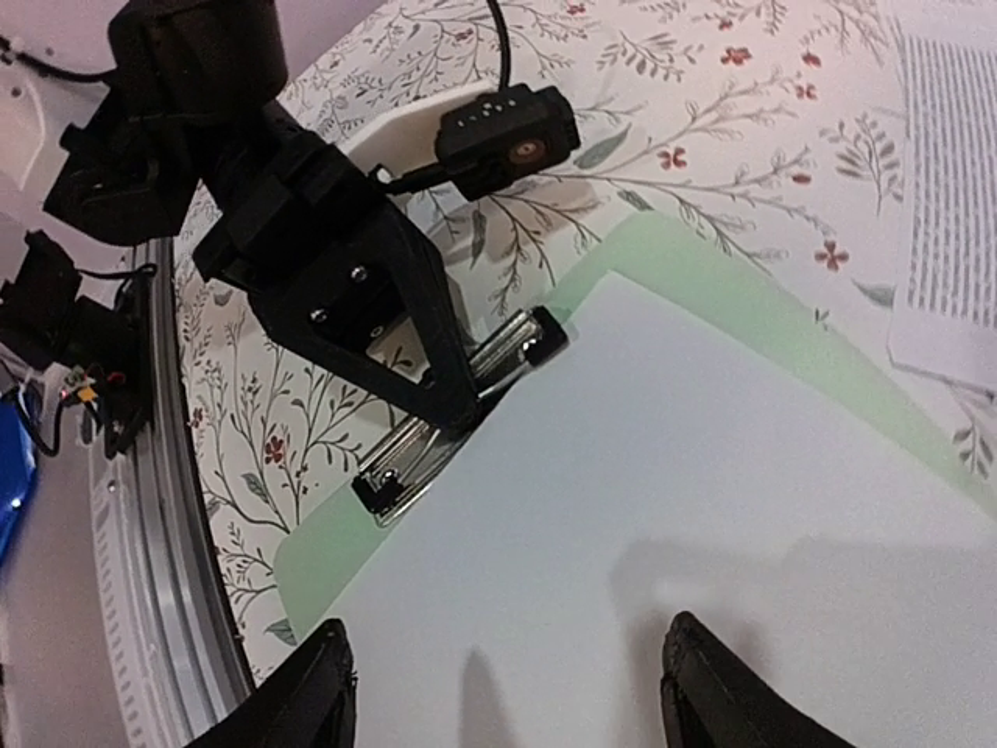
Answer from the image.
The gap between the jaw tips and the metal clip is about 10.9 cm.
